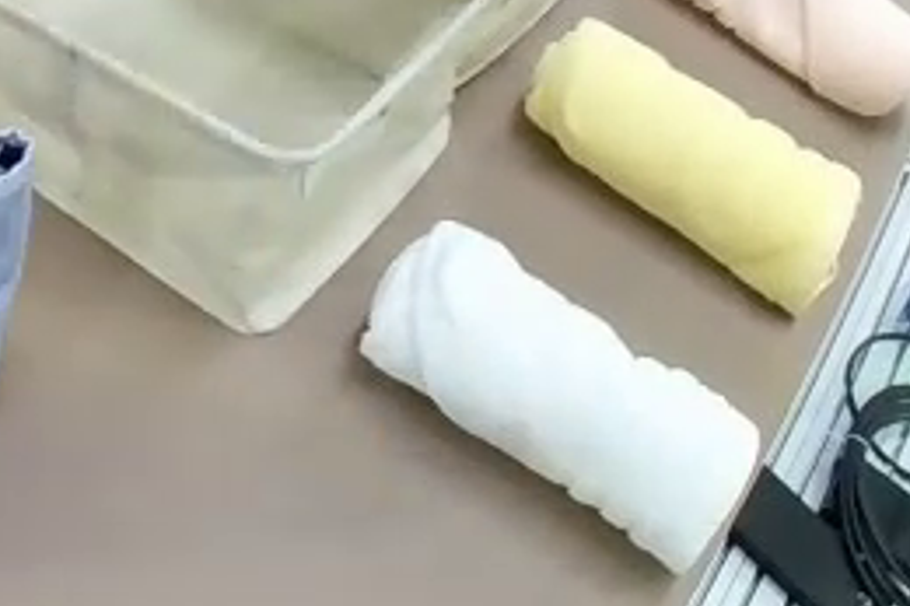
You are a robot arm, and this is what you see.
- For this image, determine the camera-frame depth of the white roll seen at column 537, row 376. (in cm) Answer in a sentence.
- The estimated depth of the white roll seen at column 537, row 376 from the camera is 62.3 cm.
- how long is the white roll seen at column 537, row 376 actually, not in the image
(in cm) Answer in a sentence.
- The overall length of the white roll seen at column 537, row 376 works out to 21.0 cm.
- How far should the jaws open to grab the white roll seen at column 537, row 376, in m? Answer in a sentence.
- The real-world width of the white roll seen at column 537, row 376 is close to 0.085 m.
